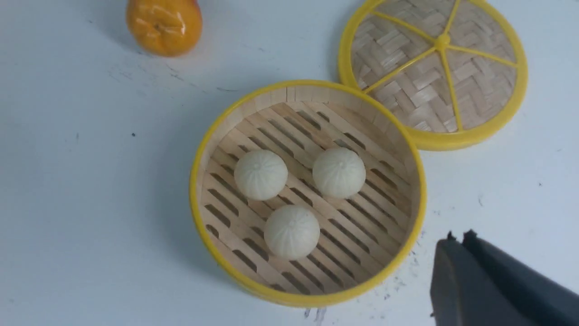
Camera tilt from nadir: 21°
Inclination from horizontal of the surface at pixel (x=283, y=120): 3°
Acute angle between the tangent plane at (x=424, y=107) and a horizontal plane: 15°
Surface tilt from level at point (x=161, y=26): 53°
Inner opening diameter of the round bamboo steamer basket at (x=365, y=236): 0.209 m
